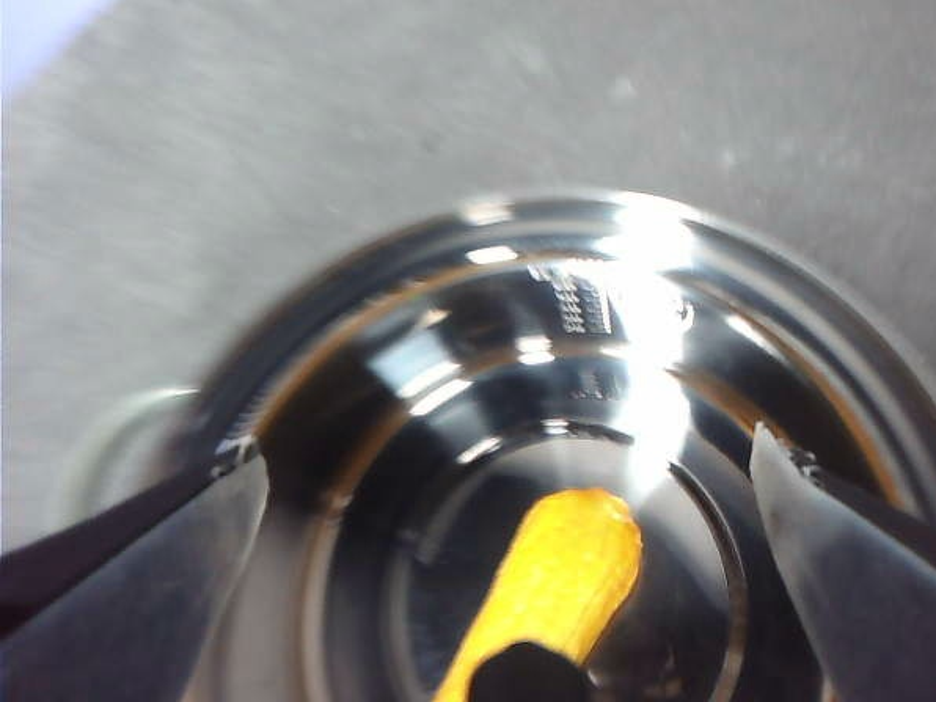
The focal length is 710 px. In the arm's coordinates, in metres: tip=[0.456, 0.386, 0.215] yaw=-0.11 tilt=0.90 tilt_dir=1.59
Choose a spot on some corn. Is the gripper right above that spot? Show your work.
Corn: at (566, 569)
Going straight down, the gripper lands at: (566, 568)
Offset right in the picture ~ 0.000 m
Offset up in the picture ~ 0.000 m
Picture right, in the arm's axes = (cos(yaw), sin(yaw)) = (cos(-0.11), sin(-0.11)) = (0.994, -0.110)
Picture up, in the arm's axes = (-sin(yaw), cos(yaw)) = (0.110, 0.994)
Move = offset right * picture right + offset up * picture up = 0.000 * (0.994, -0.110) + 0.000 * (0.110, 0.994) = (0.000, 0.000) m
Goal = tip + move = (0.456, 0.386) + (0.000, 0.000) = (0.456, 0.386) m
Distance to move = sqrt(0.000**2 + 0.000**2) = 0.000 m
Lined up (within 0.02 m)? 0.000 < 0.02, so yes
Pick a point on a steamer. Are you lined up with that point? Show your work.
Steamer: at (627, 231)
Going straight down, the gripper lands at: (566, 568)
Offset right in the picture ~ 0.027 m
Offset up in the picture ~ 0.092 m
Picture right, in the arm's axes = (cos(yaw), sin(yaw)) = (cos(-0.11), sin(-0.11)) = (0.994, -0.110)
Picture up, in the arm's axes = (-sin(yaw), cos(yaw)) = (0.110, 0.994)
Move = offset right * picture right + offset up * picture up = 0.027 * (0.994, -0.110) + 0.092 * (0.110, 0.994) = (0.037, 0.088) m
Goal = tip + move = (0.456, 0.386) + (0.037, 0.088) = (0.493, 0.474) m
Distance to move = sqrt(0.037**2 + 0.088**2) = 0.095 m
Lined up (within 0.02 m)? 0.095 >= 0.02, so no
